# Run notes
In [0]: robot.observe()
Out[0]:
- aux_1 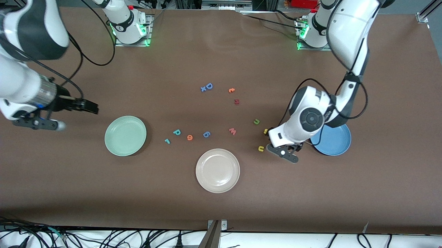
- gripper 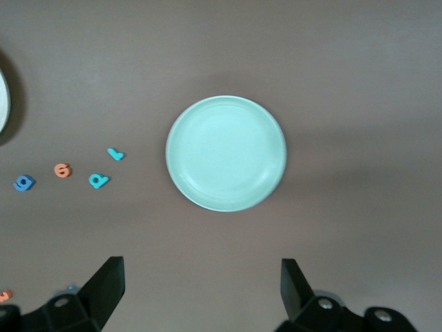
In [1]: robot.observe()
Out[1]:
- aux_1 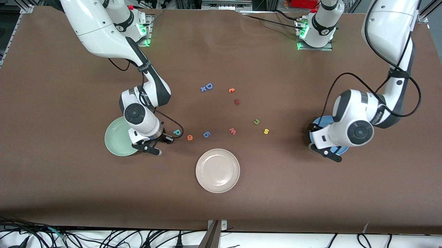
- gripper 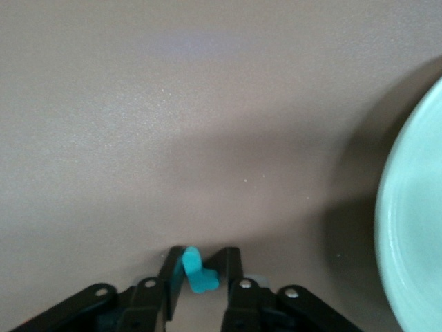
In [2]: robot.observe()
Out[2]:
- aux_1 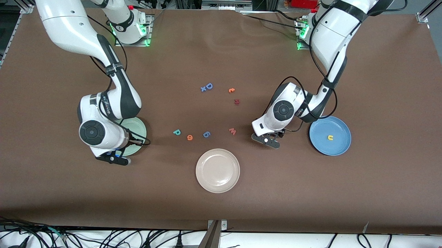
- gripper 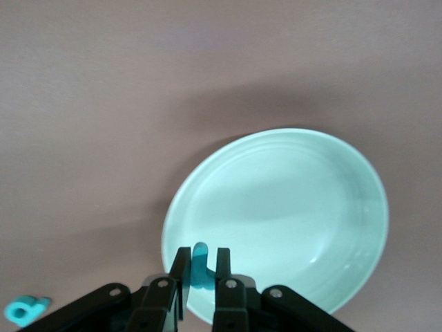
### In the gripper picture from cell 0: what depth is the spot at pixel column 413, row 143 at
About 46.1 centimeters.

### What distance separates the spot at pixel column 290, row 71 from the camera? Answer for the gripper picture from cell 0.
It's 43.7 centimeters away.

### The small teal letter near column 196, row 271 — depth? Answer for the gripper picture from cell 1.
14.9 centimeters or so.

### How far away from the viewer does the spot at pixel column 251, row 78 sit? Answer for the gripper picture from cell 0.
It's 44.2 centimeters away.

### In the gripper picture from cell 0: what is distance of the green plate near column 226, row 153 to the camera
47.0 centimeters.

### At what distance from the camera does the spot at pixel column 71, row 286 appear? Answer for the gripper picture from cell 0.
The spot at pixel column 71, row 286 sits about 55.5 centimeters away.

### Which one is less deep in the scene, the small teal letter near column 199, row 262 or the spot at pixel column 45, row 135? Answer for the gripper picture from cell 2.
Closer: the small teal letter near column 199, row 262

